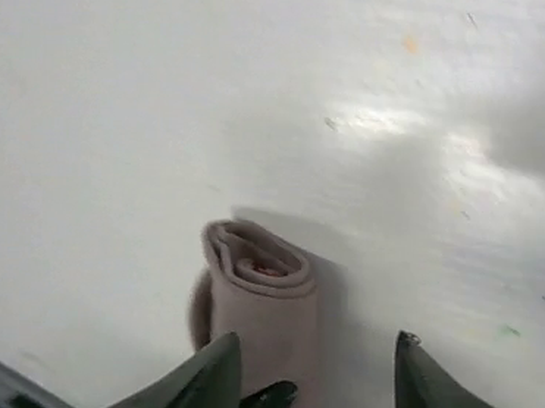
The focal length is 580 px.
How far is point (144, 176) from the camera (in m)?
0.292
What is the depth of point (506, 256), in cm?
20.1
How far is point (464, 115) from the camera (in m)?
0.187
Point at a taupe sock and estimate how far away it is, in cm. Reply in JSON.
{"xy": [257, 292], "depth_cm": 23.7}
